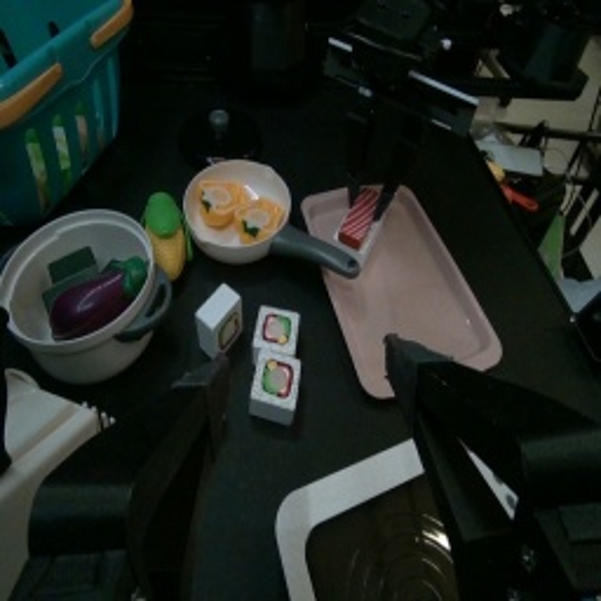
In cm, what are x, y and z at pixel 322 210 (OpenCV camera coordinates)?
(2.6, -8.7, 45.7)

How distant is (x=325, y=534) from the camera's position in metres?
0.267

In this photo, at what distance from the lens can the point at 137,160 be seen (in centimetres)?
48.6

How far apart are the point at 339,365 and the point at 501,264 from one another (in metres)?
0.242

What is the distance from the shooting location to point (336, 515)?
272 mm

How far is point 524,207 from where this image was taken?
0.820m

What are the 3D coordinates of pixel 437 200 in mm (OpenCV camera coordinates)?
(185, -105, 500)

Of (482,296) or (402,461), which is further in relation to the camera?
(482,296)

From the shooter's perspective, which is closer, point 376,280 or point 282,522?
point 282,522

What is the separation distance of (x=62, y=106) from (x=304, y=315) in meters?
0.297

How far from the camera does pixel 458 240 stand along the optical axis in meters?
0.463

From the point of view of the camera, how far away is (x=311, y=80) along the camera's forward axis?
0.619 m

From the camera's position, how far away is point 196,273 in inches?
15.56

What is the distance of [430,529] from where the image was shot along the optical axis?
10.95 inches

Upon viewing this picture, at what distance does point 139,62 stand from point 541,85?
73.6cm

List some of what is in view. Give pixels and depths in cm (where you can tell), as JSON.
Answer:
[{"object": "eggplant", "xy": [90, 294], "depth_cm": 28.7}, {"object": "sushi", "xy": [355, 228]}, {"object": "corn cob", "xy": [163, 228], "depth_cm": 36.1}]

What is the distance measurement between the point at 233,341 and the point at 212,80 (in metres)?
0.402

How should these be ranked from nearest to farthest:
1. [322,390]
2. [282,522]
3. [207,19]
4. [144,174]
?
1. [282,522]
2. [322,390]
3. [144,174]
4. [207,19]
